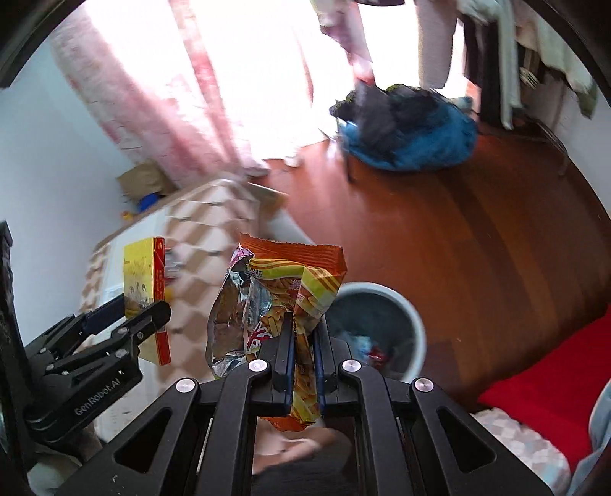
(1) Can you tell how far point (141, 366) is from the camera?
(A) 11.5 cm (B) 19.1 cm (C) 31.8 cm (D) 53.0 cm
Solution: (C) 31.8 cm
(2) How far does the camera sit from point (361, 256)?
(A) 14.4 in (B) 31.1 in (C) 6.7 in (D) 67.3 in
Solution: (B) 31.1 in
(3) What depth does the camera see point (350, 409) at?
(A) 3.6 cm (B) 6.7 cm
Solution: (B) 6.7 cm
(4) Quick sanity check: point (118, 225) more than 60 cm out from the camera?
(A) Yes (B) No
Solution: (A) Yes
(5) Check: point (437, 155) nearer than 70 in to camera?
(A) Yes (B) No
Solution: (A) Yes
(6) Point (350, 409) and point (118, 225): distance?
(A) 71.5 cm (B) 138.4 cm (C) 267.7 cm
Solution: (B) 138.4 cm
